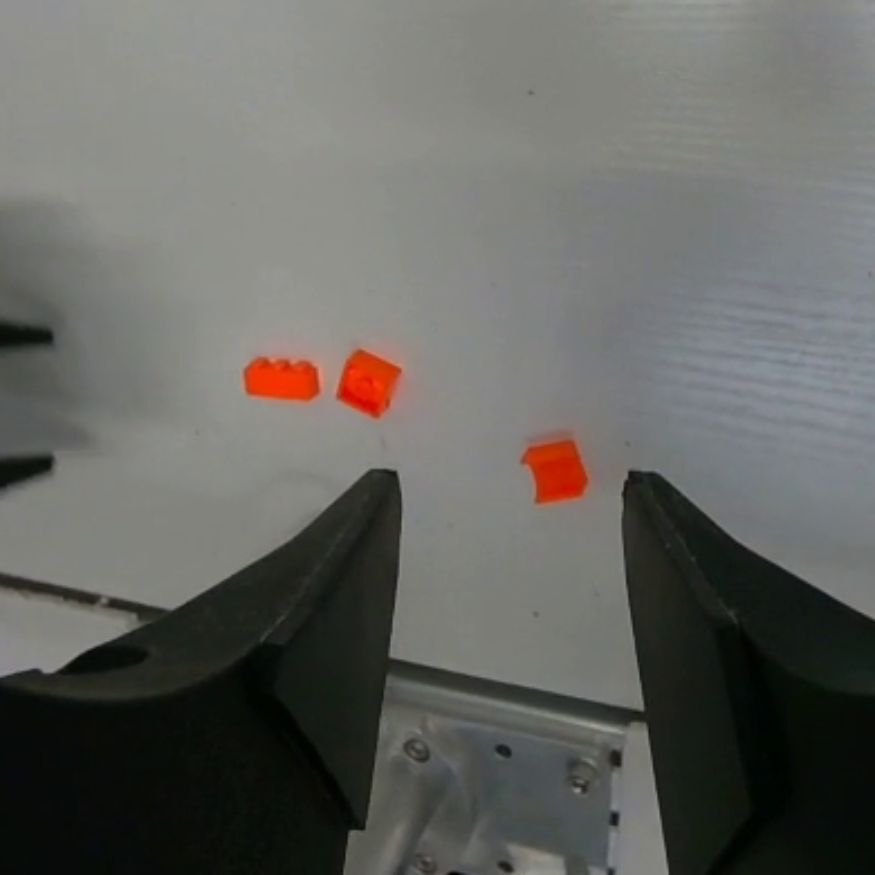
Measure the gap from the fingertips to the orange lego at (366, 382). In cm, please. Answer in JSON.
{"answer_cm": 14.0}

